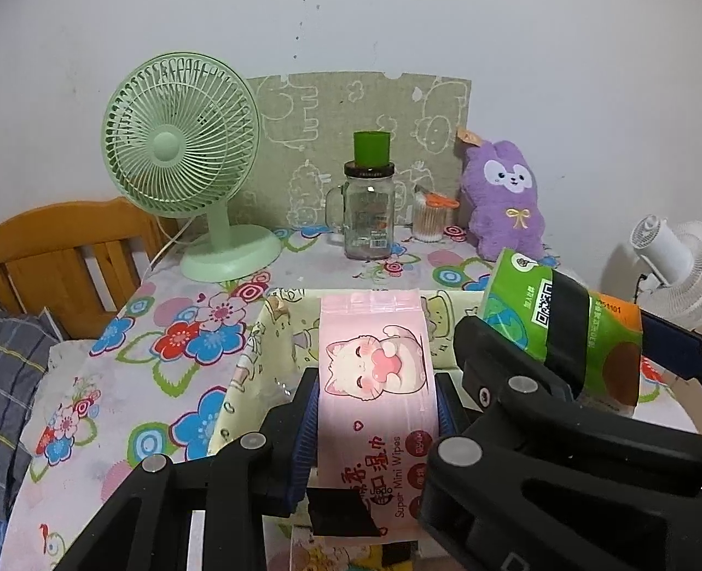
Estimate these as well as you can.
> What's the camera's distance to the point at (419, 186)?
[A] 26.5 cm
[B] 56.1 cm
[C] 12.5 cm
[B]
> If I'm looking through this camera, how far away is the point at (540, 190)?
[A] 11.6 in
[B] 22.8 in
[B]
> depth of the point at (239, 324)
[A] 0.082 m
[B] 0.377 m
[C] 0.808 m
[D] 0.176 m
[B]
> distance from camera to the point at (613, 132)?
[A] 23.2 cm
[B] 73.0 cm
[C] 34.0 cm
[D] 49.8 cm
[D]
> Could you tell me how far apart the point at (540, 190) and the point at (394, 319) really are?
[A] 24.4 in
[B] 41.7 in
[A]
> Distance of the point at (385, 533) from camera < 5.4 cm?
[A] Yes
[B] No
[B]
